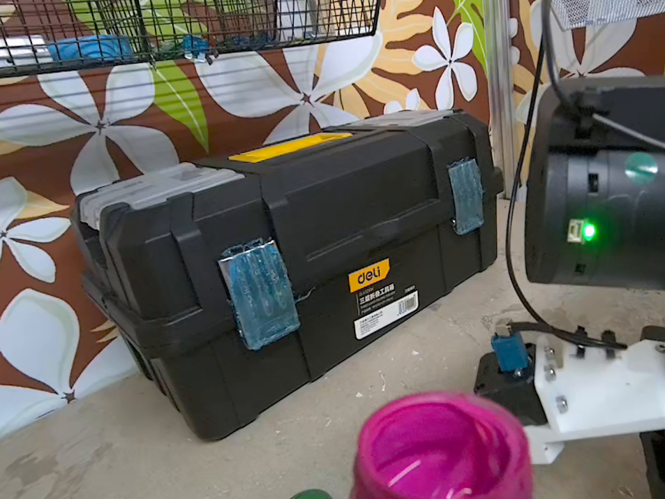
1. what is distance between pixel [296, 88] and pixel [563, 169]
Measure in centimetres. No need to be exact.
55 cm.
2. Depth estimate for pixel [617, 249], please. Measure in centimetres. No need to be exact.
13 cm.
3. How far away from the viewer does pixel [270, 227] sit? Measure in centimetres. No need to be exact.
40 cm.
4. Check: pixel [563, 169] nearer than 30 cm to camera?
Yes.
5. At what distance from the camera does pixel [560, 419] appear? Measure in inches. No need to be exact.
7 in.
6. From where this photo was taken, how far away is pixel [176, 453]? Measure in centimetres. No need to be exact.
42 cm.
